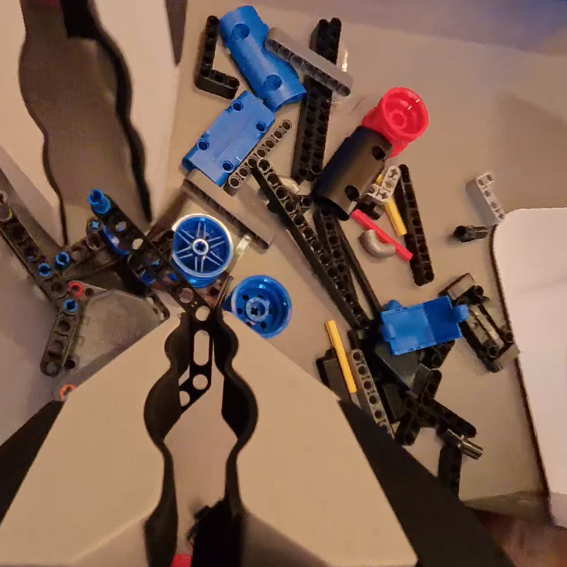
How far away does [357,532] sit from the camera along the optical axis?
0.215ft

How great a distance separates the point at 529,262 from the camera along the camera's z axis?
316mm

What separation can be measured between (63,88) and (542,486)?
341 mm

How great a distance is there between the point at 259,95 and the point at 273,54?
0.023 meters

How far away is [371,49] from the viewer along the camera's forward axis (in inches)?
12.46

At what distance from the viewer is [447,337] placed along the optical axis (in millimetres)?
252

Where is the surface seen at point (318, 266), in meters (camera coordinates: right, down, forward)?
(0.015, -0.006, 0.242)

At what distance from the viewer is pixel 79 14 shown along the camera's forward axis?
0.596ft

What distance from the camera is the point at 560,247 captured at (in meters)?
0.332

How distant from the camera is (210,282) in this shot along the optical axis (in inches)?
8.24

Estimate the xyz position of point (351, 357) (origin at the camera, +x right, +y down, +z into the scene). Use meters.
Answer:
(0.033, 0.041, 0.236)

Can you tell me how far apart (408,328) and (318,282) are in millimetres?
54

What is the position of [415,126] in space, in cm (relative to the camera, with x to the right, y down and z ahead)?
(7.0, -8.5, 29.1)

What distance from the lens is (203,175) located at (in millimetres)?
231

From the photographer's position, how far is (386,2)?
0.334 meters
